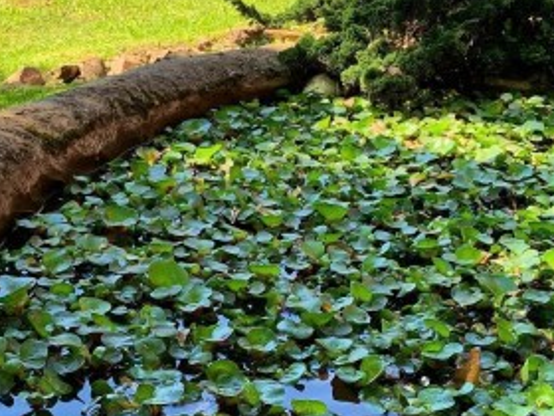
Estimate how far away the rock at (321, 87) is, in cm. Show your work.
Edge pixels: (305, 85), (340, 91)
Actual size ~ 29.6 cm
Size in the image = sqrt((340 - 305)**2 + (91 - 85)**2) = 36 px
Focal length ~ 990 px
Depth = focal length * actual size / size in the image = 990 * 29.6 / 36 = 814.0 cm
